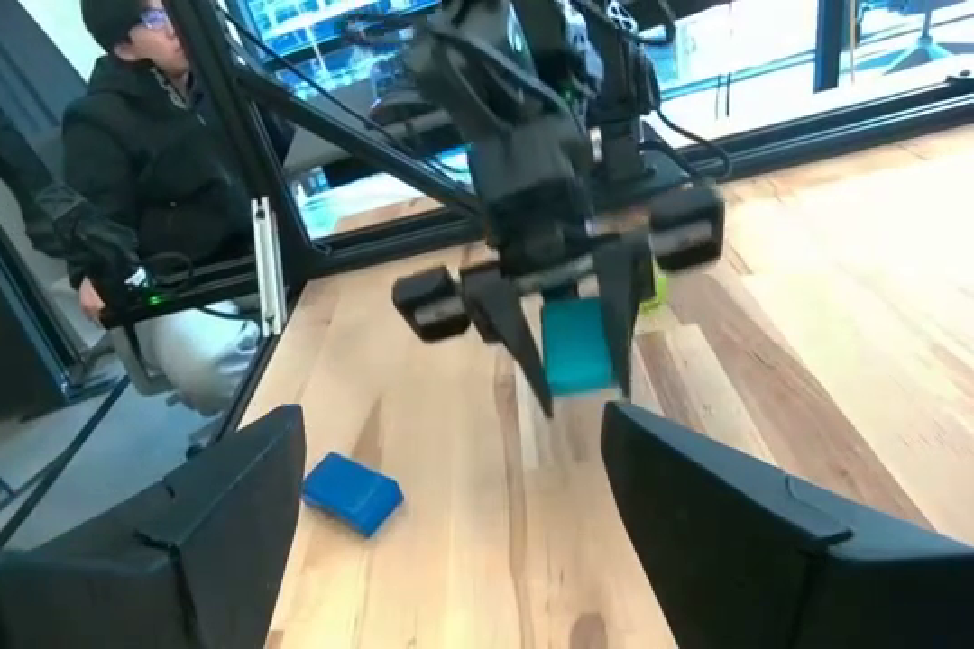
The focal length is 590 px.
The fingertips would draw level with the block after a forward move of 7.4 in.
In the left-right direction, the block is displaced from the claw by 3.1 in right.
